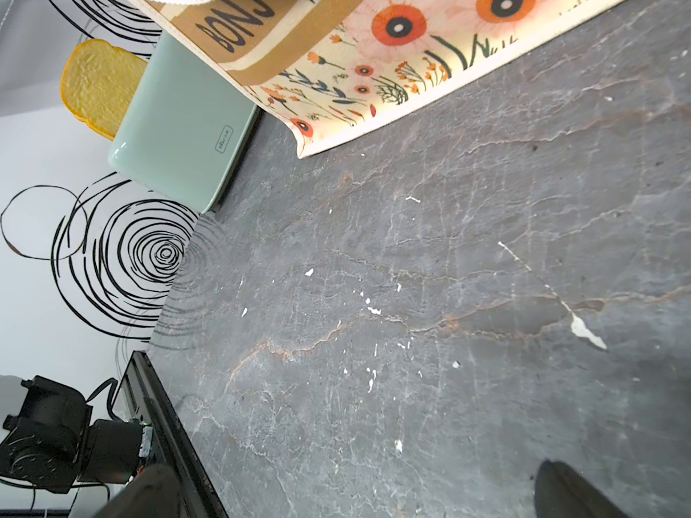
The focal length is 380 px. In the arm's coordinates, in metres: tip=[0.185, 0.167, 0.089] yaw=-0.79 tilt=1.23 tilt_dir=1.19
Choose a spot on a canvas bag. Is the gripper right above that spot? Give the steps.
Canvas bag: at (346, 20)
Where the gripper would land: (529, 501)
Error right in the picture ≈ -0.013 m
Error up in the picture ≈ 0.231 m
Picture right, in the arm's axes = (cos(yaw), sin(yaw)) = (cos(-0.79), sin(-0.79)) = (0.704, -0.710)
Picture up, in the arm's axes = (-sin(yaw), cos(yaw)) = (0.710, 0.704)
Move = error right × picture right + error up × picture up = -0.013 × (0.704, -0.710) + 0.231 × (0.710, 0.704) = (0.155, 0.172) m
Target = tip + move = (0.185, 0.167) + (0.155, 0.172) = (0.340, 0.339) m
Length of the move = √(0.155² + 0.172²) = 0.232 m
Lined up (within 0.02 m)? 0.232 ≥ 0.02, so no
